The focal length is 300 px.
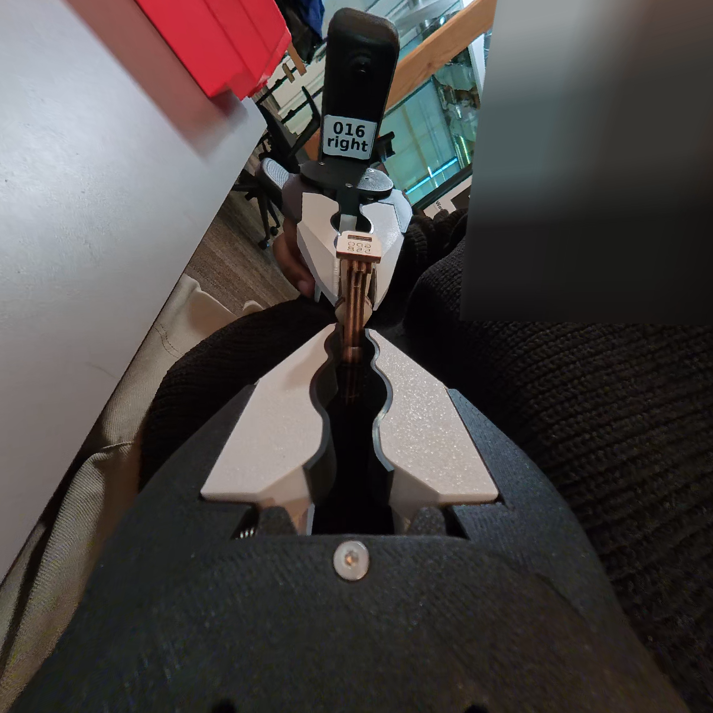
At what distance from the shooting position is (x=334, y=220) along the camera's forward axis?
19.6 centimetres

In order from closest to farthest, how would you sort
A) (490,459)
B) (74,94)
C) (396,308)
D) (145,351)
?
1. (490,459)
2. (74,94)
3. (145,351)
4. (396,308)

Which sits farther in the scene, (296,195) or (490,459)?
(296,195)

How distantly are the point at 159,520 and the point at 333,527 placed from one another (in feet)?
0.351

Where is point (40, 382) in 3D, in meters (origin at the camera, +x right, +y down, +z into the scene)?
(-0.086, 0.007, 0.082)

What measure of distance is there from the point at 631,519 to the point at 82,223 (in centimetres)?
23.7

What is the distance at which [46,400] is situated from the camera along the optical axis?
0.081m

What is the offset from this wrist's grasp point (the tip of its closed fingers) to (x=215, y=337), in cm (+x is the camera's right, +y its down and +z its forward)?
(-9.8, 0.1, 5.5)

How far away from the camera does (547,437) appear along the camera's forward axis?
0.439ft

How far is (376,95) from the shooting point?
0.671 feet

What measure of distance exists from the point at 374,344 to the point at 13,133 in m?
0.152

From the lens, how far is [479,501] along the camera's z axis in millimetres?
63

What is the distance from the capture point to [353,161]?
0.817 ft

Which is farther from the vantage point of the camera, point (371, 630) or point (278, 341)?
point (278, 341)

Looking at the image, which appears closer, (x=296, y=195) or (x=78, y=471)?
(x=78, y=471)

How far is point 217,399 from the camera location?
177mm

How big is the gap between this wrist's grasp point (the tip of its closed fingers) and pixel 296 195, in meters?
0.115

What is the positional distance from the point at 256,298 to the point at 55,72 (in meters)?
1.601

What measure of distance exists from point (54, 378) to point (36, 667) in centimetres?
6.7

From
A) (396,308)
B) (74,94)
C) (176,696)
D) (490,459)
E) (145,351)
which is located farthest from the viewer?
(396,308)

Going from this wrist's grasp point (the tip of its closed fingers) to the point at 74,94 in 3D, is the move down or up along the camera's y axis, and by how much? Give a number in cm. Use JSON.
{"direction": "up", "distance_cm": 11.2}

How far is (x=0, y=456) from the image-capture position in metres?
0.069

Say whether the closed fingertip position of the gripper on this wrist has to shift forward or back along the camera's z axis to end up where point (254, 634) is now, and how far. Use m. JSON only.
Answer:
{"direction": "back", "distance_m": 0.110}

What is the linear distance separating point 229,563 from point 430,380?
71 mm

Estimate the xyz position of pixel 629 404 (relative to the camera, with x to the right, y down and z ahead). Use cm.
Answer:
(11.9, 2.1, 13.1)

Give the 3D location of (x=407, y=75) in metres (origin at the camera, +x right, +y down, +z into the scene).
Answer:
(0.377, -2.069, 2.207)

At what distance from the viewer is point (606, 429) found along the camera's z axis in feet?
0.417
